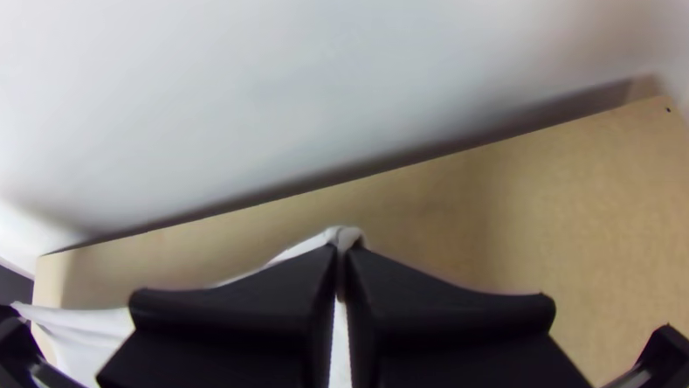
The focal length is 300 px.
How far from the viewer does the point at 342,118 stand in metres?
0.240

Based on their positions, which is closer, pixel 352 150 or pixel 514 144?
pixel 514 144

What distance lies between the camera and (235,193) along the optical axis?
0.312 metres

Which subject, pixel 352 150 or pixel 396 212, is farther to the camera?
pixel 352 150

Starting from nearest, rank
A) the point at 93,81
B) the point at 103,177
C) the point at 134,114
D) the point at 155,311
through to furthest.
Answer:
the point at 155,311 → the point at 93,81 → the point at 134,114 → the point at 103,177

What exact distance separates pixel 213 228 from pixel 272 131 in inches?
4.54

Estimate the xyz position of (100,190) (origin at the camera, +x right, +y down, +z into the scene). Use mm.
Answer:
(-293, 3, 274)

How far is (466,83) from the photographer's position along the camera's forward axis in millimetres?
219

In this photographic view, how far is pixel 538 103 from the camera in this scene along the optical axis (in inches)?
9.56

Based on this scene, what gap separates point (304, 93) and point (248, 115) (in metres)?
0.049

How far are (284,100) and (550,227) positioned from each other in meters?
0.219

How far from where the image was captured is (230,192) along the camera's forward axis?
30.9cm

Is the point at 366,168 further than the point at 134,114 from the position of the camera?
Yes

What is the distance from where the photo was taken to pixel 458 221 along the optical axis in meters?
0.205

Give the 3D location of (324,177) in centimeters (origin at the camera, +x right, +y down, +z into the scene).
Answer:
(-2.0, -1.6, 30.6)

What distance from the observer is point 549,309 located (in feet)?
0.125

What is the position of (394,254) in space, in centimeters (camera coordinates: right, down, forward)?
(3.6, 4.4, 21.1)

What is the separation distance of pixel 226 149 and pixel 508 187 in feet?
0.777

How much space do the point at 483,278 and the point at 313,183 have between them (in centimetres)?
19.3

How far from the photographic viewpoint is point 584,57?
7.52 inches

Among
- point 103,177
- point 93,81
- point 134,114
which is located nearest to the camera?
point 93,81

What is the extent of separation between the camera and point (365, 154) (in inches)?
11.06

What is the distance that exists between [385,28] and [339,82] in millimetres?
54
